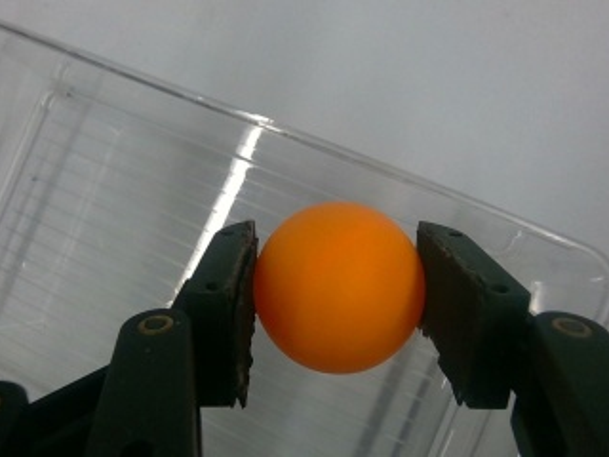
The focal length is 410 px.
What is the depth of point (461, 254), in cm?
7.7
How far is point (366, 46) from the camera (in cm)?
20.2
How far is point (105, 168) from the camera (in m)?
0.218
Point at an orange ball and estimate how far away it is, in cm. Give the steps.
Location: (337, 280)
Endpoints: (338, 202), (338, 372)
Size in the image = 372 - 202 = 170 px
Real size: about 3.3 cm
Distance = focal length * real size / size in the image = 410 * 3.3 / 170 = 8.0 cm
